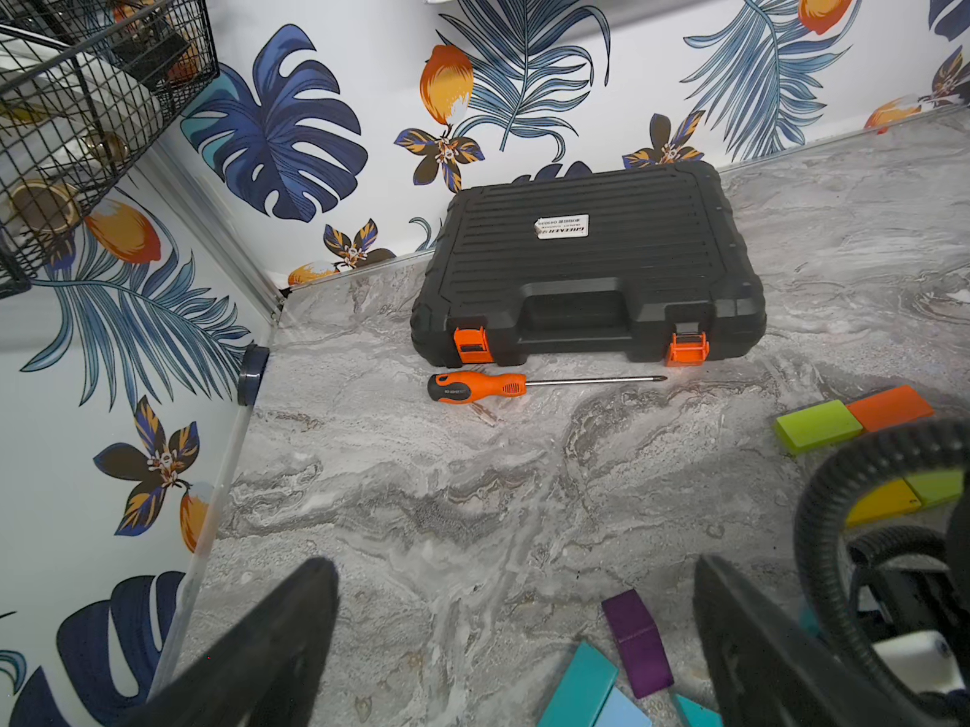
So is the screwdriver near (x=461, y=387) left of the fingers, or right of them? Confirmed: left.
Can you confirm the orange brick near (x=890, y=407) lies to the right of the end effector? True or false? True
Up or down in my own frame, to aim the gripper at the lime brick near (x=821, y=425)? Go down.
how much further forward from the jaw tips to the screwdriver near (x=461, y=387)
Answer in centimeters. Close to 32.0 cm.
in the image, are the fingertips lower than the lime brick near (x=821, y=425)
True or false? True.
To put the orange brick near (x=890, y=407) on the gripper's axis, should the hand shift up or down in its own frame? It's down.
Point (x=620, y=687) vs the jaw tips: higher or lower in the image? In the image, point (x=620, y=687) appears lower than the jaw tips.
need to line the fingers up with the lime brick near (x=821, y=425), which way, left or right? Right!
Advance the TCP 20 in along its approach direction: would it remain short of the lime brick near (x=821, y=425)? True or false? False
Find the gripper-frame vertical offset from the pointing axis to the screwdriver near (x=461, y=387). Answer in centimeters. Move 15.0 cm down.
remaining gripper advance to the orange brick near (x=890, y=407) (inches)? 9.3 in or so.
